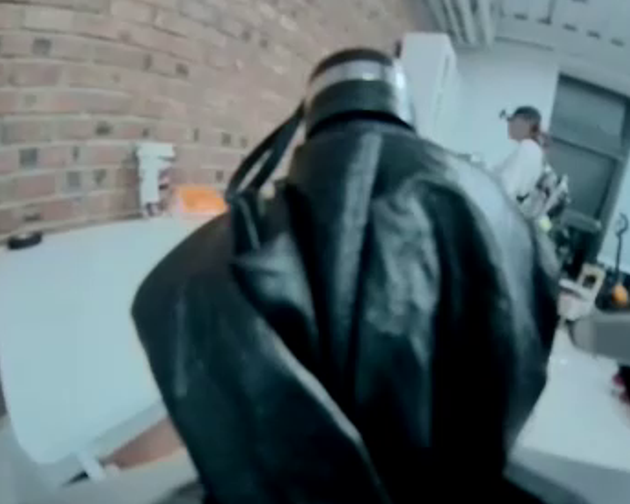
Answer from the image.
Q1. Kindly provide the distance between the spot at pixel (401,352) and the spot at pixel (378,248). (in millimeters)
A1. Roughly 24 millimeters in a straight line.

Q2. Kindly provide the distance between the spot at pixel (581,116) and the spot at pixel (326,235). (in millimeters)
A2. Roughly 3497 millimeters in a straight line.

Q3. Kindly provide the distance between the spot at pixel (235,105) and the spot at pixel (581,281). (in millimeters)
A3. Roughly 2950 millimeters in a straight line.

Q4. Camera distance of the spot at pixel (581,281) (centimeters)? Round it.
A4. The spot at pixel (581,281) sits about 184 centimeters away.

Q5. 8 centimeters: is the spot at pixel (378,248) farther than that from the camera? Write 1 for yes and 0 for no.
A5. 0

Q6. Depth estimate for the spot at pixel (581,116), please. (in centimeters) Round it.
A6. It's about 192 centimeters away.

